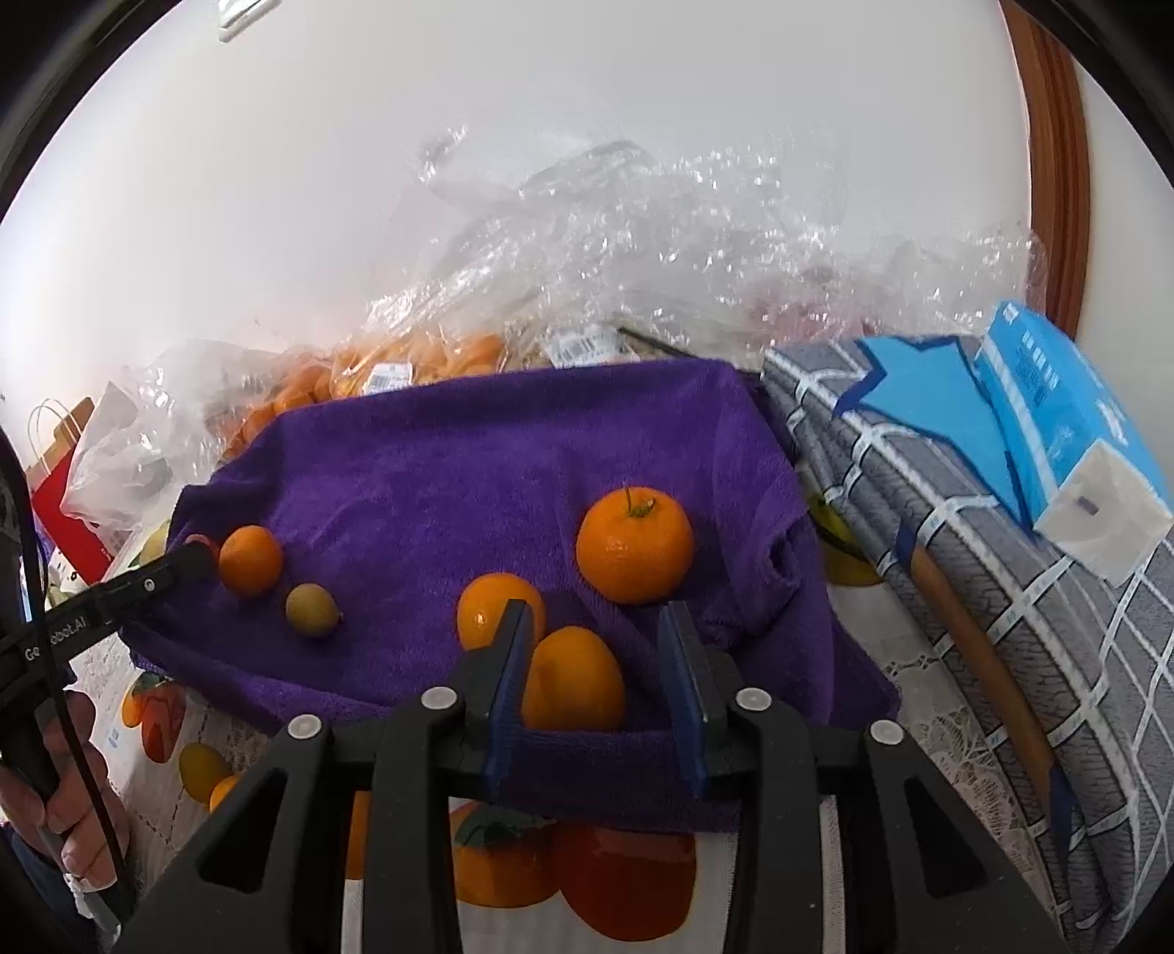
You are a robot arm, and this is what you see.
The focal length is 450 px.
For someone facing the camera, would it be right to tell them the smaller orange seen at x=250, y=558 is on their right compared to the large oval orange fruit seen at x=633, y=544?
(A) yes
(B) no

A

Listing them right to left as the camera sees them, which should I name first, the smaller orange seen at x=250, y=558 or the large oval orange fruit seen at x=633, y=544?
(A) the large oval orange fruit
(B) the smaller orange

A

If the purple towel seen at x=397, y=498 were pushed directly away from the centre of the photo, which way would it move in the image, left or right?
(A) left
(B) right

A

